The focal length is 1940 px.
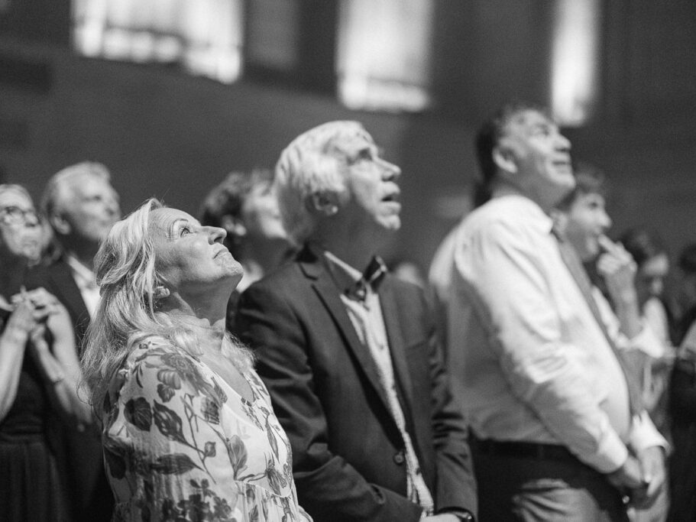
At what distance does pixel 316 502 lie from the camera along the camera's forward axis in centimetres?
434

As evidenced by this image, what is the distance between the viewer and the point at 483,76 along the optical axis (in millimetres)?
12018

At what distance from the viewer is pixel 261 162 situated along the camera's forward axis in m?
9.53

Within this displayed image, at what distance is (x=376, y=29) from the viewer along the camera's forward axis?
10.9 metres

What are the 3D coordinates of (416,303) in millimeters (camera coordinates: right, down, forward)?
(187, 116, 5265)

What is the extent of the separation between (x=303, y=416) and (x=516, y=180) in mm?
1889

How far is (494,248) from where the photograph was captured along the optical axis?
18.0 ft

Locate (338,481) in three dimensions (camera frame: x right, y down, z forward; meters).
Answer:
(-0.02, 0.50, 4.37)

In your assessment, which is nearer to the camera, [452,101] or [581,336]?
[581,336]

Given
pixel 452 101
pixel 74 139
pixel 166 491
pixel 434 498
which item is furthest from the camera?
pixel 452 101

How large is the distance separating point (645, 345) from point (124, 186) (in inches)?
102

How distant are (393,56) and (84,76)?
3.25m

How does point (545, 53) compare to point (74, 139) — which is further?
point (545, 53)

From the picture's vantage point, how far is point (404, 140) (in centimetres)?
1122

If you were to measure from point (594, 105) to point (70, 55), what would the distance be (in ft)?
18.7

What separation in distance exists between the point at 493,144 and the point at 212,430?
3.00 meters

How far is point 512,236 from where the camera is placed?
18.0 feet

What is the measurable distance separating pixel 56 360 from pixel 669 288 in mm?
7376

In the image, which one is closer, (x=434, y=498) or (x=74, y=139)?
(x=434, y=498)

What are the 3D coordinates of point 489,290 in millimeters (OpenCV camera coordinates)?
(394, 83, 5404)

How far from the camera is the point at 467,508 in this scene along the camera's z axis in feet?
15.8

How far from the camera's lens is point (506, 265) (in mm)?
5415

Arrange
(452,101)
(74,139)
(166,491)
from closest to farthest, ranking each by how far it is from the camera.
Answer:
(166,491), (74,139), (452,101)
